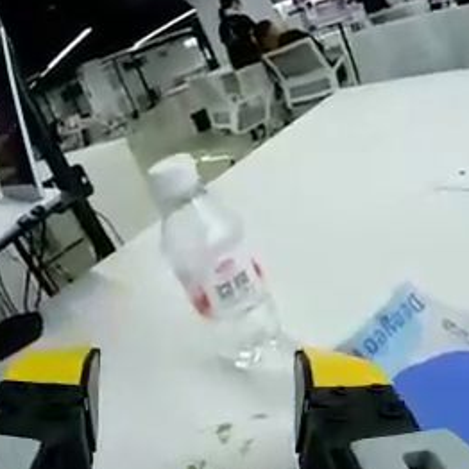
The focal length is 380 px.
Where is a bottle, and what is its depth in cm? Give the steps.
Pixel: (213, 262)
Opposite edges: (179, 277), (244, 242)
Apparent span = √((244 - 179)² + (277 - 242)²) = 74 px
Actual span ≈ 5.1 cm
Depth = focal length · actual span / apparent span = 380 · 5.1 / 74 = 26.2 cm
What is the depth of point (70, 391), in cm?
7.7
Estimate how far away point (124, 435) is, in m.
0.255
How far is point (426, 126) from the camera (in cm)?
55.9
